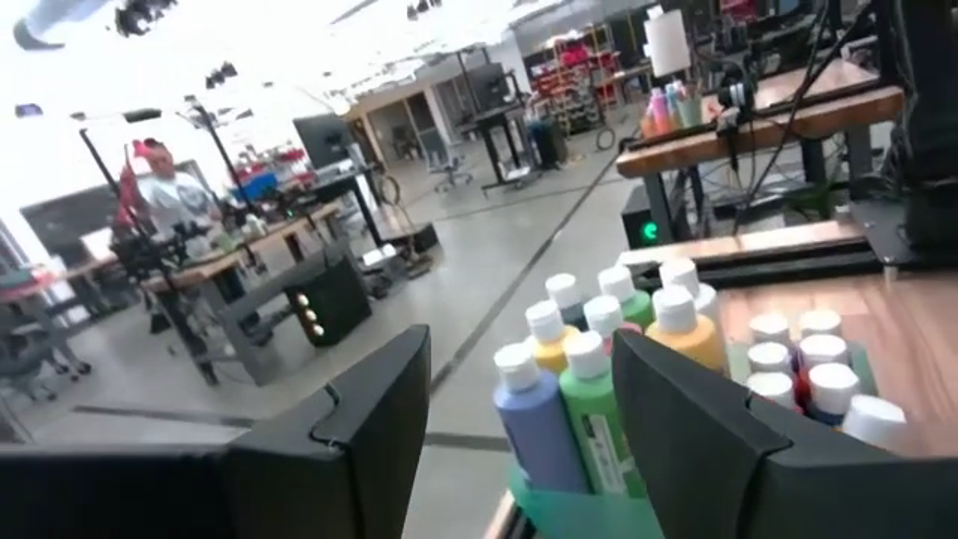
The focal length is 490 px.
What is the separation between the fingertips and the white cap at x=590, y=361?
8.9 in

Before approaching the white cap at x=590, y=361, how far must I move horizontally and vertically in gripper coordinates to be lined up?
2.4 in to the right; 4.3 in down

